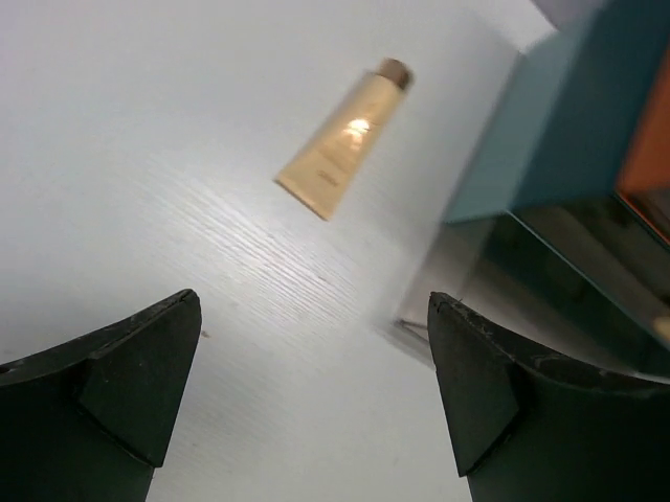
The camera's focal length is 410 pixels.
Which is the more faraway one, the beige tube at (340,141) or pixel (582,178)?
beige tube at (340,141)
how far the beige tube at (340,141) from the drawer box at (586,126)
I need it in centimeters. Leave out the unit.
18.2
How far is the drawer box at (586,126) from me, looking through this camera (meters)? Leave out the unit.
0.295
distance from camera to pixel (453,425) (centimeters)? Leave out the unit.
11.8
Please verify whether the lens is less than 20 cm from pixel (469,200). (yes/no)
No
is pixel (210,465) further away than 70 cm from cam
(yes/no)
No
